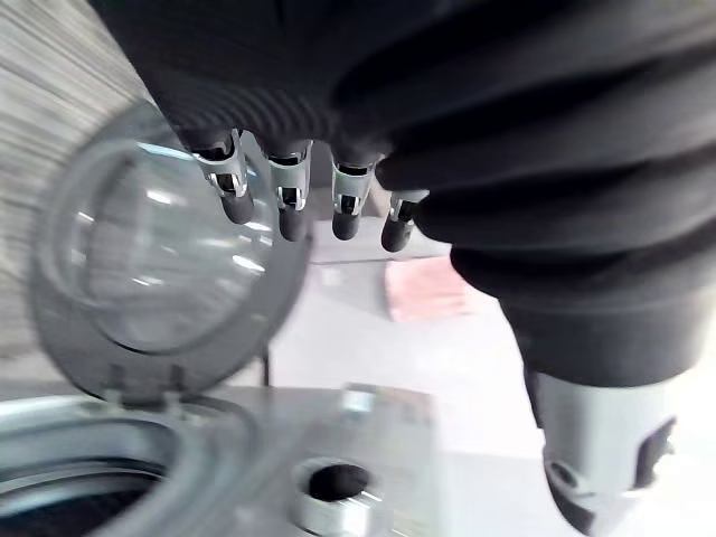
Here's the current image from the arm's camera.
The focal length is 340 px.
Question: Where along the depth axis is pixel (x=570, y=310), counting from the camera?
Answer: 73 millimeters

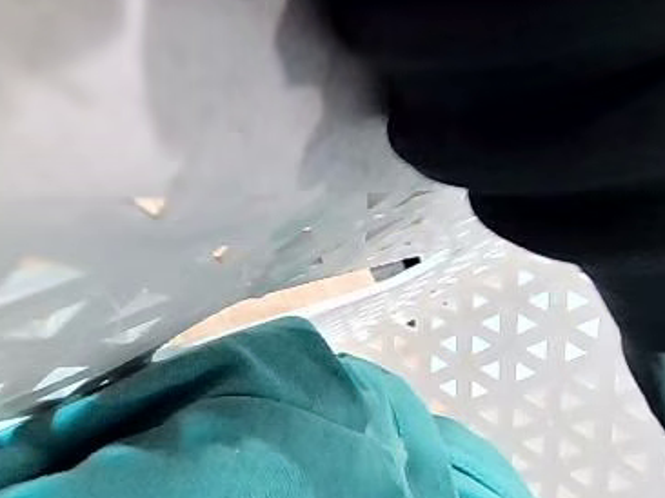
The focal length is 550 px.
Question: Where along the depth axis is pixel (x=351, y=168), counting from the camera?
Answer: 86 millimeters

